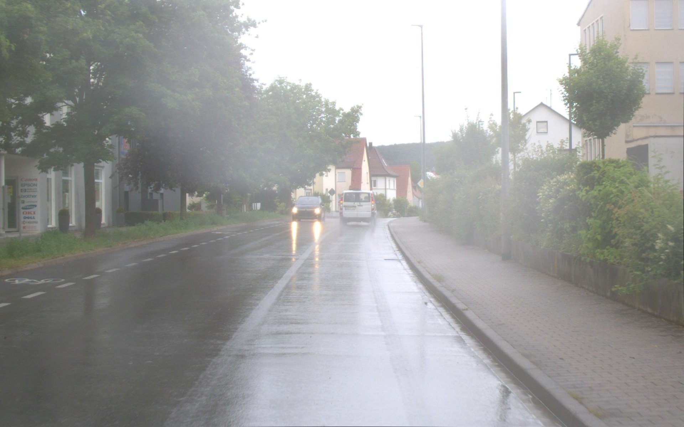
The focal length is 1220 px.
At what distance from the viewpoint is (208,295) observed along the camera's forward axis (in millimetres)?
52391

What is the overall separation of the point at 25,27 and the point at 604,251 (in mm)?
9454

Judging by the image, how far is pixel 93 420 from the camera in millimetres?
8136

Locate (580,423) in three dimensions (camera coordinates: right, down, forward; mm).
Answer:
(1567, 1386, 7943)

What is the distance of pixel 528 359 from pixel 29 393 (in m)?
4.25

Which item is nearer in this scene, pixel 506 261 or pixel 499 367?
pixel 499 367

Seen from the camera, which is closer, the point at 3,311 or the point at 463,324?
the point at 463,324

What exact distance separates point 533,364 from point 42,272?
14.9m

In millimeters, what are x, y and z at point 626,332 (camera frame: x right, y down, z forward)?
(2945, 1256, 12537)

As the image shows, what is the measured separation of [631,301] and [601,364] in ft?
16.5

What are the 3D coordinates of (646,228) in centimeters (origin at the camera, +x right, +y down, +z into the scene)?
(354, 22, 1407)

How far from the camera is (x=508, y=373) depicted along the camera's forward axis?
1063 cm

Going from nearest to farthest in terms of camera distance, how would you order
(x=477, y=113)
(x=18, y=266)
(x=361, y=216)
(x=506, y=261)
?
(x=18, y=266)
(x=506, y=261)
(x=361, y=216)
(x=477, y=113)

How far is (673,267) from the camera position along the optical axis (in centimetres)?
1317

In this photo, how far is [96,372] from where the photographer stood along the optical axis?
10353 millimetres

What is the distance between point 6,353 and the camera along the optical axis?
1142 centimetres

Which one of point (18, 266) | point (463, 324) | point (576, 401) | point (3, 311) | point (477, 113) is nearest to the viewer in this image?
point (576, 401)

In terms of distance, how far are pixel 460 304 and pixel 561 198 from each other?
173 inches

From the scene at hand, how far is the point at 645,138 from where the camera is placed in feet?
207

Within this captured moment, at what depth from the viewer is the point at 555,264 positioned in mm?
20780

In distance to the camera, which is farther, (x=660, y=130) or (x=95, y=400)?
(x=660, y=130)

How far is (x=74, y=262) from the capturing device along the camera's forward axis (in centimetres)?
2664

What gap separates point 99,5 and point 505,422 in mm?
14019
